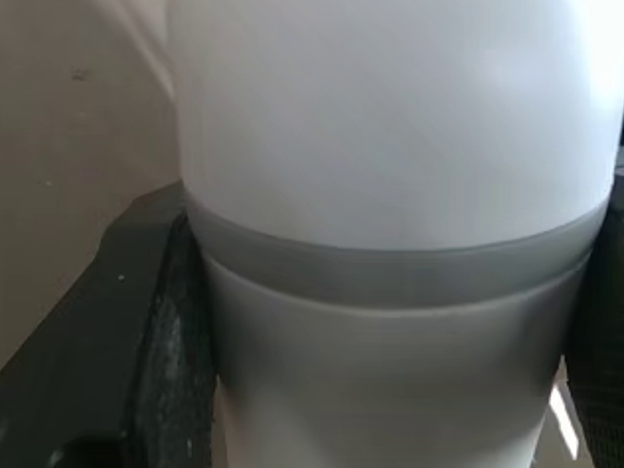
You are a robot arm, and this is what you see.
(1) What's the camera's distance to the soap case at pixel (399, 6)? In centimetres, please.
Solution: 6.2 centimetres.
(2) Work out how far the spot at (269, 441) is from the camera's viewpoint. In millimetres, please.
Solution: 89 millimetres.
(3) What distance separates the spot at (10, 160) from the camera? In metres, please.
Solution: 0.094 metres.
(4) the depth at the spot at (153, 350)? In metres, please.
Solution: 0.067 metres.
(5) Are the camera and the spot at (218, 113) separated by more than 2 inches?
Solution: Yes.
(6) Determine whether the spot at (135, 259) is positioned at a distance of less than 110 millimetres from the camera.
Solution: Yes.
